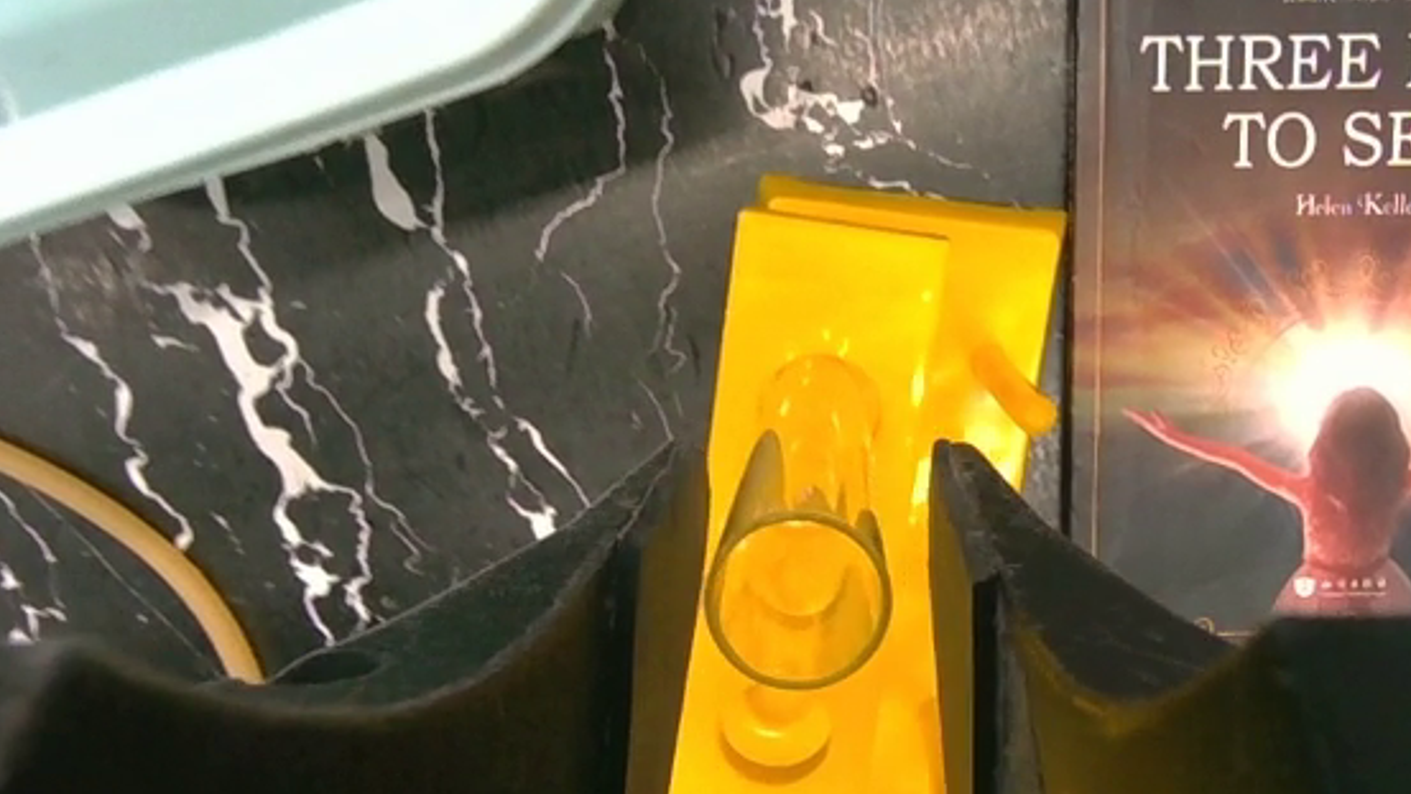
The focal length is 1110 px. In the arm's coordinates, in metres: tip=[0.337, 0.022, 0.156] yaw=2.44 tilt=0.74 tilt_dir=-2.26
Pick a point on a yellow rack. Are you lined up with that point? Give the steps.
Yellow rack: pixel (909, 287)
Where the gripper would land if it went straight down: (825, 397)
Gap right in the picture: about 0.016 m
Gap up in the picture: about 0.020 m
Picture right, in the arm's axes = (cos(yaw), sin(yaw)) = (cos(2.44), sin(2.44)) = (-0.764, 0.645)
Picture up, in the arm's axes = (-sin(yaw), cos(yaw)) = (-0.645, -0.764)
Move = gap right * picture right + gap up * picture up = 0.016 * (-0.764, 0.645) + 0.020 * (-0.645, -0.764) = (-0.025, -0.005) m
Target = tip + move = (0.337, 0.022) + (-0.025, -0.005) = (0.312, 0.017) m
Length of the move = sqrt((-0.025)^2 + (-0.005)^2) = 0.025 m
Lined up (within 0.02 m)? 0.025 >= 0.02, so no
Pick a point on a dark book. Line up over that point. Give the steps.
Dark book: pixel (1381, 225)
Where the gripper would land if it went straight down: (825, 397)
Gap right in the picture: about 0.138 m
Gap up in the picture: about 0.027 m
Picture right, in the arm's axes = (cos(yaw), sin(yaw)) = (cos(2.44), sin(2.44)) = (-0.764, 0.645)
Picture up, in the arm's axes = (-sin(yaw), cos(yaw)) = (-0.645, -0.764)
Move = gap right * picture right + gap up * picture up = 0.138 * (-0.764, 0.645) + 0.027 * (-0.645, -0.764) = (-0.123, 0.068) m
Target = tip + move = (0.337, 0.022) + (-0.123, 0.068) = (0.214, 0.090) m
Length of the move = sqrt((-0.123)^2 + 0.068^2) = 0.141 m
Lined up to begin with (within 0.02 m)? 0.141 >= 0.02, so no
